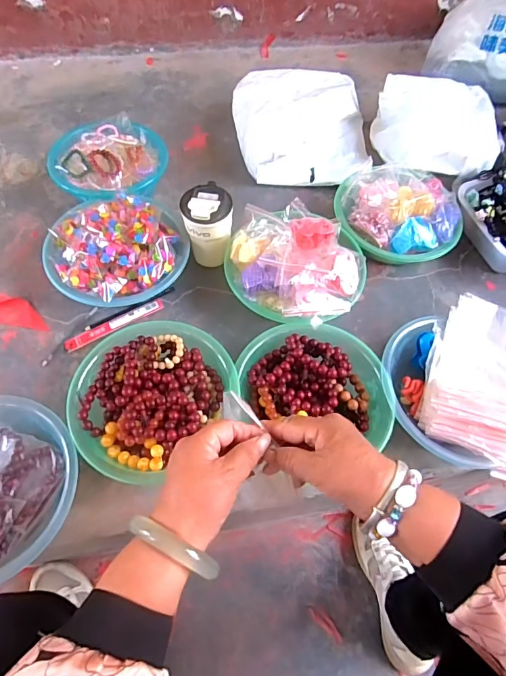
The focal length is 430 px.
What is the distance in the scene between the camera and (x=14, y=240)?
82.9 centimetres

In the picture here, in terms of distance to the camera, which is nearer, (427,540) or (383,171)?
(427,540)

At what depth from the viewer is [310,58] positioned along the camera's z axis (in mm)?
1218

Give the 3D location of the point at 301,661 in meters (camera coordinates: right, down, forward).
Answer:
(0.077, 0.513, 0.679)

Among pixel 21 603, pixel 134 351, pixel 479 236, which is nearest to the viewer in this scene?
pixel 21 603

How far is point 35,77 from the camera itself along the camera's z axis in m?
1.116

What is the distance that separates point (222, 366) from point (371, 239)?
37.2 centimetres

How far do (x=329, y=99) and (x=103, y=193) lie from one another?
0.538 metres

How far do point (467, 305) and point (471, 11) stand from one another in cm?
85.8

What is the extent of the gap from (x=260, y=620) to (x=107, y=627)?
494 millimetres

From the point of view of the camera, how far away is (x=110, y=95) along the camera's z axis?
1.056 m

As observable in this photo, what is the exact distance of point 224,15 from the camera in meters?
1.140

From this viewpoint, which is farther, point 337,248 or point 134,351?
point 337,248

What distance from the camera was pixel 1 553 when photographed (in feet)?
1.814

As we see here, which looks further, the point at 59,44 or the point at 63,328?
the point at 59,44

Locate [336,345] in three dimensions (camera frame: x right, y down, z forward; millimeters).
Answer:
(134, 12, 685)

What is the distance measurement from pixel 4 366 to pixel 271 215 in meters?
0.517

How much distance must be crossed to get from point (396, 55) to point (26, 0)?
99.0 centimetres

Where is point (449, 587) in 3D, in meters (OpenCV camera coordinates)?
(0.143, 0.182, 0.311)

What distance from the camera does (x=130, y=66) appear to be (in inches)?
45.06

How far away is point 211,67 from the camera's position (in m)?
1.145

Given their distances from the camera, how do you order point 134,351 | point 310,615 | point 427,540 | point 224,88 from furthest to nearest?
point 224,88 → point 310,615 → point 134,351 → point 427,540

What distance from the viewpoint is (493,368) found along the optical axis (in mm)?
649
